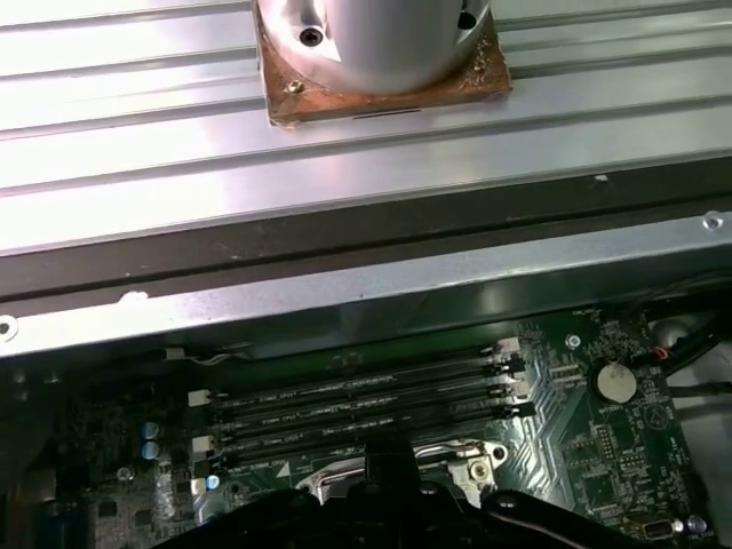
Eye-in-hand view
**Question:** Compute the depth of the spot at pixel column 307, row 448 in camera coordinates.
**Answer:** About 21.6 cm.

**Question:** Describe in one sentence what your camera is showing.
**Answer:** Below a ridged silver metal surface with a metal cylinder mounted on a copper-coloured plate, an open metal case holds a green circuit board with memory slots and a round coin battery, with dark gripper parts at the bottom edge.

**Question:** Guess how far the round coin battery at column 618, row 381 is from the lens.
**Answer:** About 22.5 cm.

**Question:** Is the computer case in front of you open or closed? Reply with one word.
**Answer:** Open

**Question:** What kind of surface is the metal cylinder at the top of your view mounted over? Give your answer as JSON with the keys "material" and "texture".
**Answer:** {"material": "metal", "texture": "grooved"}

